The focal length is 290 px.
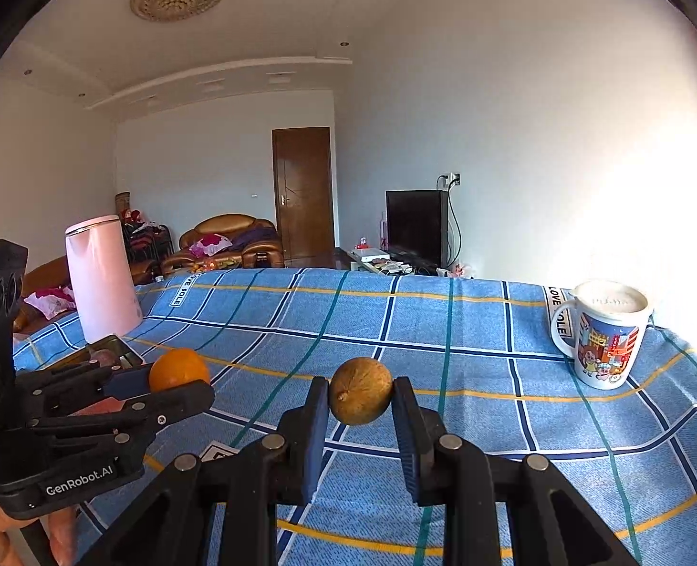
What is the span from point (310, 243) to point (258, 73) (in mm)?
2764

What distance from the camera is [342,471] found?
173 mm

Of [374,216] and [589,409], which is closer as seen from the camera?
[589,409]

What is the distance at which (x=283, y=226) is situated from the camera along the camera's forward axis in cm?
440.6

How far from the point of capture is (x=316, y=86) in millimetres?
3730

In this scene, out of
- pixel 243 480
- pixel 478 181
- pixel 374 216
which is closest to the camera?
pixel 243 480

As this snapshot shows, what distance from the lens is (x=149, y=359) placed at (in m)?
0.33

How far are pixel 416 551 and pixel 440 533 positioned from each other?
1.8 centimetres

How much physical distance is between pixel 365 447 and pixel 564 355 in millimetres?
268

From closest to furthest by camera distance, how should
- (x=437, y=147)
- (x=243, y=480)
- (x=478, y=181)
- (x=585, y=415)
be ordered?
(x=243, y=480) < (x=585, y=415) < (x=478, y=181) < (x=437, y=147)

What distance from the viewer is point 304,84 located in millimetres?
3613

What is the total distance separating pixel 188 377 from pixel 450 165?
1.80 m

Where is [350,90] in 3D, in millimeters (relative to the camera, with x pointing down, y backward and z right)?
(-2493, -3187, 8)

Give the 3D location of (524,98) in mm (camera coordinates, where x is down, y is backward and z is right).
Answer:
(-846, -938, 762)

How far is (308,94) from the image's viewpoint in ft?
12.72

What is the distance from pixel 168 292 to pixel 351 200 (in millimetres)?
3462

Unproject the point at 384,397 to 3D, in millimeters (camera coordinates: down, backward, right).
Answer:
(44, -106, 14)

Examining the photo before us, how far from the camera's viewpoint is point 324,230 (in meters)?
4.62

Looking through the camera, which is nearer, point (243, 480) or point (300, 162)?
point (243, 480)

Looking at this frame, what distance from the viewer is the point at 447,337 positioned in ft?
1.09

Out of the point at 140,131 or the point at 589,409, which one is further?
the point at 140,131

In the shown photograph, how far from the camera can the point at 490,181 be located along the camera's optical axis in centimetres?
131.2

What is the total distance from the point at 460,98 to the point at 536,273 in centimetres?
107.9
